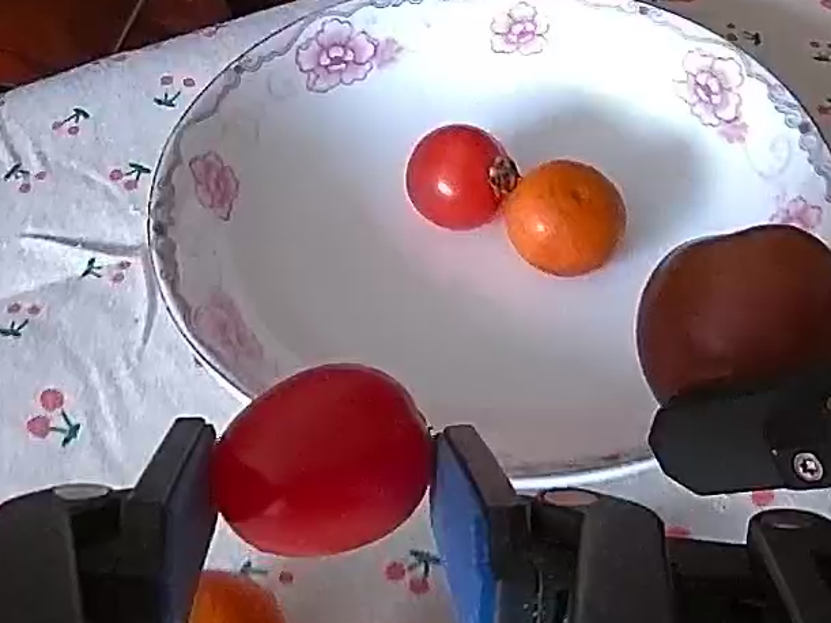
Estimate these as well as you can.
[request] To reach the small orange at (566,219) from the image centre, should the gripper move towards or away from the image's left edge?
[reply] away from
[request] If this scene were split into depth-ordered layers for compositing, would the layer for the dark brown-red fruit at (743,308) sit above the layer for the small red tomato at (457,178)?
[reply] yes
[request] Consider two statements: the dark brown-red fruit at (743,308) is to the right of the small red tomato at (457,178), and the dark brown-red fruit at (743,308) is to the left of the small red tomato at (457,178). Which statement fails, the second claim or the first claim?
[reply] the second claim
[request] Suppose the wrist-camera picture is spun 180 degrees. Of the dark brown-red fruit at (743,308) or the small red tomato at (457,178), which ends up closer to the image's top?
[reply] the dark brown-red fruit
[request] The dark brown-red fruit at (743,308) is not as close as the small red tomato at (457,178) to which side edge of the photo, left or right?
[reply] left
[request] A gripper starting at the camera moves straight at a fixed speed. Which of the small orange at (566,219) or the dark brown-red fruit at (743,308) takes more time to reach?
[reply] the small orange
